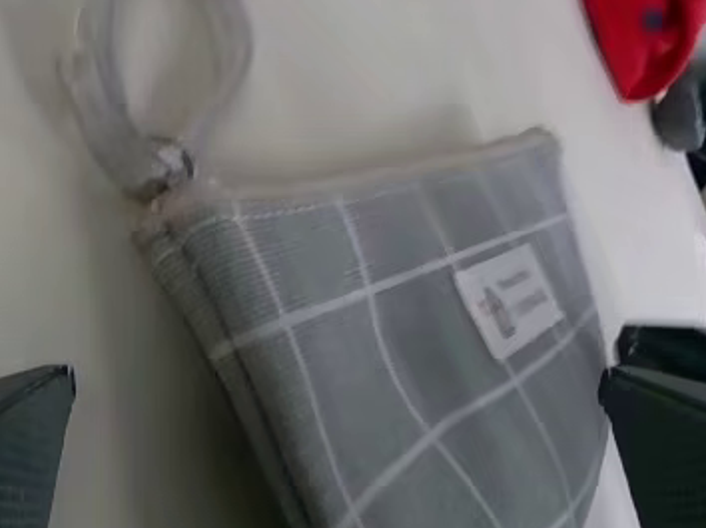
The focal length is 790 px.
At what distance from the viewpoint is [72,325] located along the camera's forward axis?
0.382 ft

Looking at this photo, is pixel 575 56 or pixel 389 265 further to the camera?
pixel 575 56

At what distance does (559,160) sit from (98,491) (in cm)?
20.2

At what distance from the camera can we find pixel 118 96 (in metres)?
0.13

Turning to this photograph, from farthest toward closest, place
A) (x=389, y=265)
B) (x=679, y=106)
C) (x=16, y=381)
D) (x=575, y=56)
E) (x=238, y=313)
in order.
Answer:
(x=679, y=106) > (x=575, y=56) > (x=389, y=265) > (x=238, y=313) > (x=16, y=381)

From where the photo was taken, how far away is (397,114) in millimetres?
244

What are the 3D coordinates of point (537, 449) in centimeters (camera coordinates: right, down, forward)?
(4.4, 4.5, 18.9)

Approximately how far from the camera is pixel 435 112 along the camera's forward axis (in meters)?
0.27

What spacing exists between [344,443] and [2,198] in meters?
0.06

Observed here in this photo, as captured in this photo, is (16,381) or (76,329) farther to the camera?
(76,329)

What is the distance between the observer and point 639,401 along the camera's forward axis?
0.320 feet

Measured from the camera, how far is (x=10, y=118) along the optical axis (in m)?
0.12

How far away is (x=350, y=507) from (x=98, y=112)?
0.07 meters

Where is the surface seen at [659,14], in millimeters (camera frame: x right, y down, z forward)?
(204, -167, 561)

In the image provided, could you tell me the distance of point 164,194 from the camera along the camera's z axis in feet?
0.42

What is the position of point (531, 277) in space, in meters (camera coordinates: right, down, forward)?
(0.047, 0.004, 0.214)

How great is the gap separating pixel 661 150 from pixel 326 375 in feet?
1.86

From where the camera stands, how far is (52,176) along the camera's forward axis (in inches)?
4.77

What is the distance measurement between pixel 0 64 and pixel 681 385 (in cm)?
10.6

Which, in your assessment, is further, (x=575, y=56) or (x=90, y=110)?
(x=575, y=56)

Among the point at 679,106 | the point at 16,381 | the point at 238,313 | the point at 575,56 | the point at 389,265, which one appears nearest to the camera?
the point at 16,381

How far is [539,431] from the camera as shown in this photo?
196 millimetres

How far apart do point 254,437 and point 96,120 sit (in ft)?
0.19
